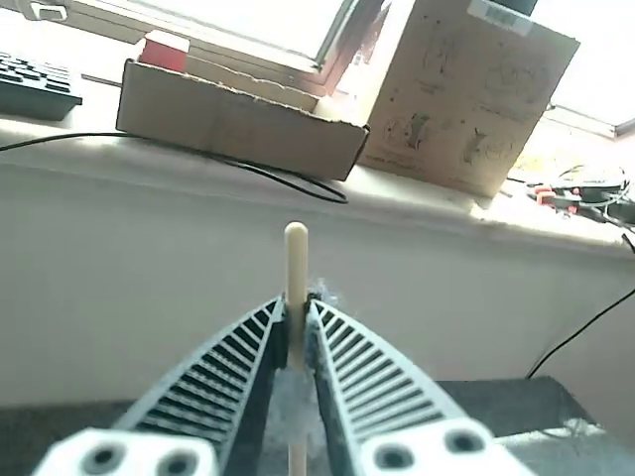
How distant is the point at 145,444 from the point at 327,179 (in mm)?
336

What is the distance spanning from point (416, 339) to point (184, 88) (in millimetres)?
389

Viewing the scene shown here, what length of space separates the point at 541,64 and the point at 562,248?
0.211m

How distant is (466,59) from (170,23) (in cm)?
41.5

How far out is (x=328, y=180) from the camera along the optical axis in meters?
0.396

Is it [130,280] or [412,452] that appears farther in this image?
[130,280]

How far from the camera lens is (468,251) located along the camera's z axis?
0.495 meters

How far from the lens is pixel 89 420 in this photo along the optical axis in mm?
426

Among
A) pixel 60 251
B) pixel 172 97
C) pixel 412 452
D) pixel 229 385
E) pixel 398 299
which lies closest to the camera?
pixel 412 452

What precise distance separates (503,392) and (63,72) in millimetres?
645

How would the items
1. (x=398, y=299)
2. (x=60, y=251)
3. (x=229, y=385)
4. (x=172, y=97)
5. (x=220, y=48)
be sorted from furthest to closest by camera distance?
1. (x=220, y=48)
2. (x=398, y=299)
3. (x=60, y=251)
4. (x=172, y=97)
5. (x=229, y=385)

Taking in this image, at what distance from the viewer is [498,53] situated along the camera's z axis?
0.450 m

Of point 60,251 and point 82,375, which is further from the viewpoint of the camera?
point 82,375

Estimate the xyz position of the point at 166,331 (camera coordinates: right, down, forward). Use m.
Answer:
(-0.145, 0.088, 0.430)

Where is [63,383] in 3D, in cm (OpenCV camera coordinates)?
(-23.9, 13.5, 42.1)

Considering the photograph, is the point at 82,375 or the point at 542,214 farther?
the point at 542,214

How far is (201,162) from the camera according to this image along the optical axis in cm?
34.1

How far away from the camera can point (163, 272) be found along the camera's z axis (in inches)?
15.66

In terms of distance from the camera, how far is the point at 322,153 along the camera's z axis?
36.5 cm

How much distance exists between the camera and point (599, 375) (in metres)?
0.718

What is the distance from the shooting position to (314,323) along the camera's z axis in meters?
0.120

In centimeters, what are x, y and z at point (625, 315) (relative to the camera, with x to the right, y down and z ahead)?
(44.9, 11.1, 65.3)

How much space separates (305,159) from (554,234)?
323 millimetres
